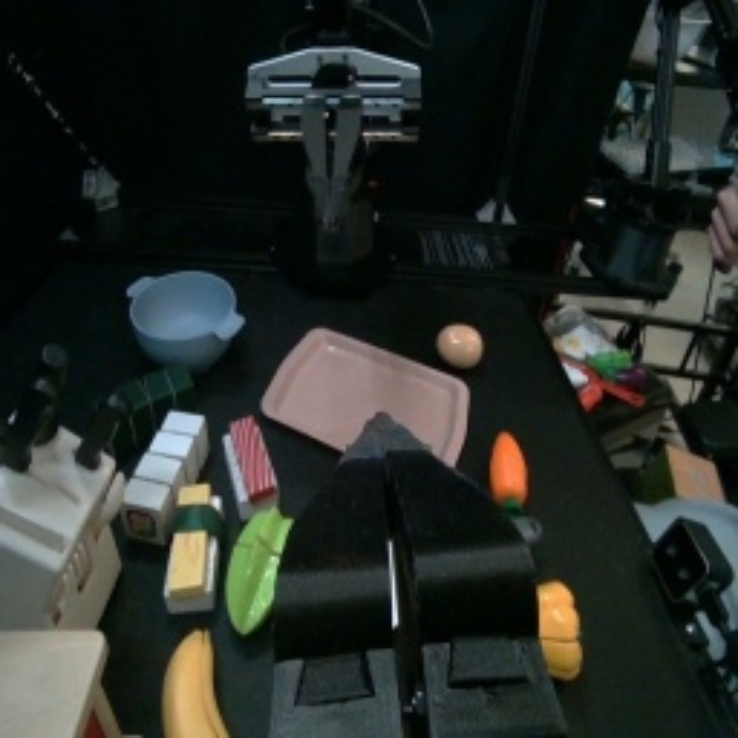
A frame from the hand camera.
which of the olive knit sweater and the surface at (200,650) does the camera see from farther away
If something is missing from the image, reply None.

None

Find the carrot. Give the pixel, then the depth in cm. If something is missing from the image, reply None.

(505,468), 42 cm

Locate a banana and estimate the distance from the camera (cm). If something is missing from the image, reply None.

(188,693), 28 cm

distance from camera to the blue bowl (cm)? If something is missing from the image, reply None.

about 54 cm

